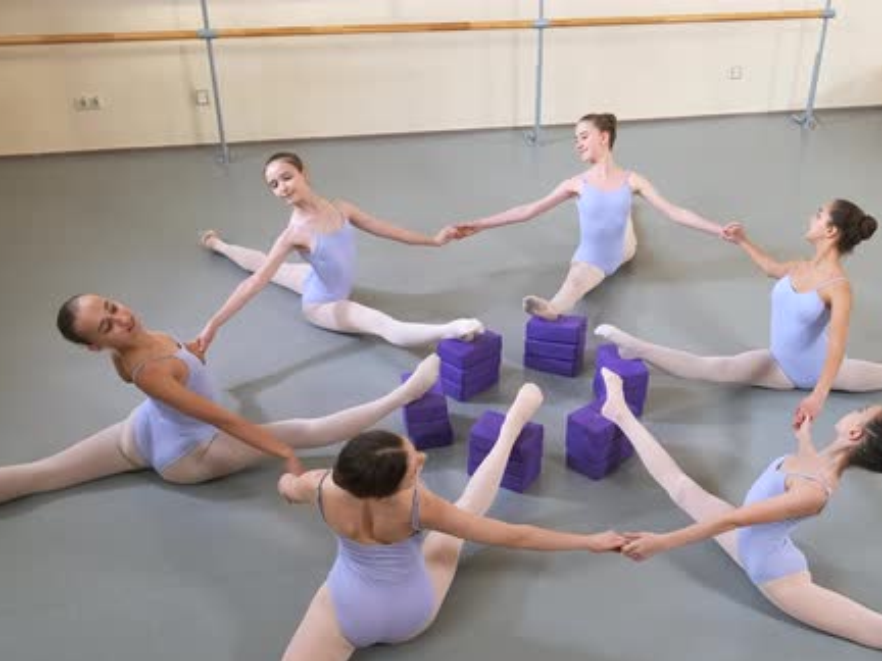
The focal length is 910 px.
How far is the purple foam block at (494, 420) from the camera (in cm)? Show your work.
Edges: (472, 425), (540, 445)
Real size ≈ 23.3 cm
Size in pixels = √((540 - 472)² + (445 - 425)²) = 71 px
Depth = focal length × real size / size in pixels = 910 × 23.3 / 71 = 298.6 cm
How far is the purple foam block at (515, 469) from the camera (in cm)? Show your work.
Edges: (467, 463), (540, 473)
Real size ≈ 24.5 cm
Size in pixels = √((540 - 467)² + (473 - 463)²) = 74 px
Depth = focal length × real size / size in pixels = 910 × 24.5 / 74 = 301.3 cm
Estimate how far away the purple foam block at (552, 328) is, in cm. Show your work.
Edges: (525, 325), (587, 330)
Real size ≈ 23.9 cm
Size in pixels = √((587 - 525)² + (330 - 325)²) = 62 px
Depth = focal length × real size / size in pixels = 910 × 23.9 / 62 = 350.8 cm
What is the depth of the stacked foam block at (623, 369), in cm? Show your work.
Edges: (599, 345), (640, 415)
Real size ≈ 29.9 cm
Size in pixels = √((640 - 599)² + (415 - 345)²) = 81 px
Depth = focal length × real size / size in pixels = 910 × 29.9 / 81 = 335.9 cm
